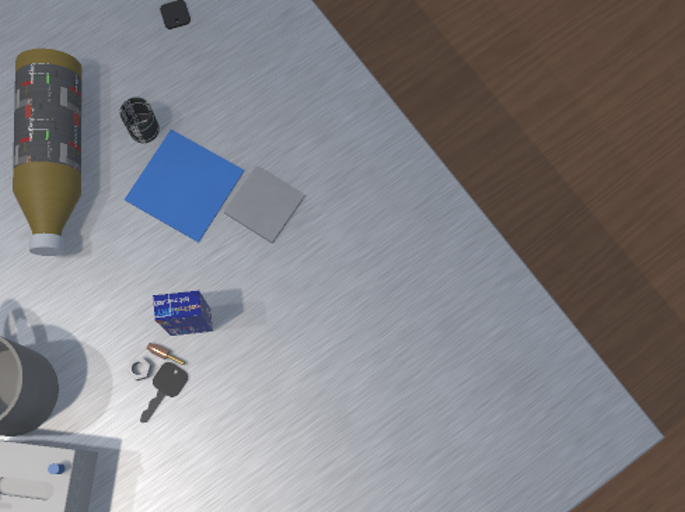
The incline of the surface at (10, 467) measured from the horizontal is 0 deg.
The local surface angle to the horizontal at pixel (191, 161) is 0 deg.
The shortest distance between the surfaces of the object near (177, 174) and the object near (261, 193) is 6 millimetres.
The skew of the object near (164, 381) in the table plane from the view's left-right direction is 58 deg.
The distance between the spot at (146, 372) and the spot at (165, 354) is 24 millimetres.
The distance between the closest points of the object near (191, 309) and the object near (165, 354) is 13 millimetres.
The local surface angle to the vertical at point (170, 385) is 90 deg.
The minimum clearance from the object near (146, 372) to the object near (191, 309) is 33 millimetres.
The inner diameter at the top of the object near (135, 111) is 28 millimetres.
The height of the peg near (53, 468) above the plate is 17 millimetres.
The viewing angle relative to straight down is 16 deg.
